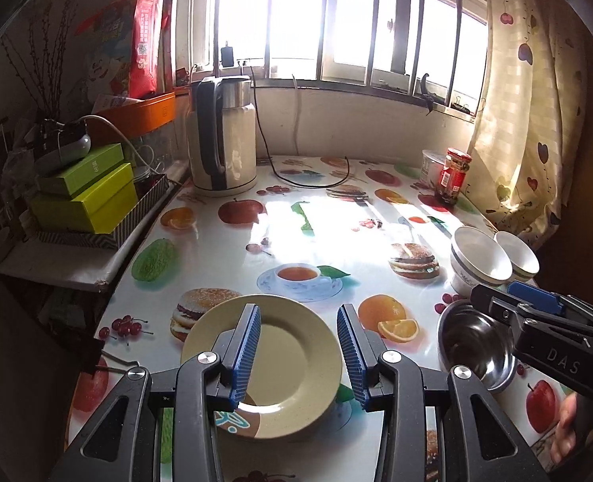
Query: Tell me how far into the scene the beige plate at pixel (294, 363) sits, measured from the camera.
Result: approx. 207 mm
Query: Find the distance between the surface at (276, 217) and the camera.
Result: approx. 423 mm
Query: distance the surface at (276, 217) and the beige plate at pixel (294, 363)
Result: approx. 268 mm
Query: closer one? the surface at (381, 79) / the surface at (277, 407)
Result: the surface at (277, 407)
